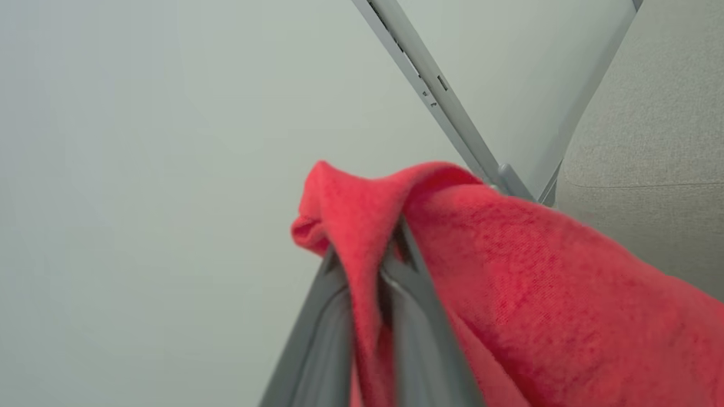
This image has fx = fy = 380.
- What's the distance from my viewpoint to the spot at pixel column 68, row 8?
(A) 1.8 inches
(B) 3.8 inches
(C) 17.4 inches
(D) 8.2 inches
- C
- Range to the spot at pixel column 589, row 106?
(A) 4.6 inches
(B) 26.1 inches
(C) 14.6 inches
(D) 8.2 inches
- B
- The spot at pixel column 250, row 360 and the spot at pixel column 552, row 111: which of them is farther from the lens?
(A) the spot at pixel column 552, row 111
(B) the spot at pixel column 250, row 360
- A
- The spot at pixel column 164, row 313 — depth?
(A) 41.7 inches
(B) 20.6 inches
- B
- Along the viewing direction, how far away is the spot at pixel column 234, row 328?
(A) 90.3 inches
(B) 11.3 inches
(C) 22.6 inches
(D) 45.2 inches
- C
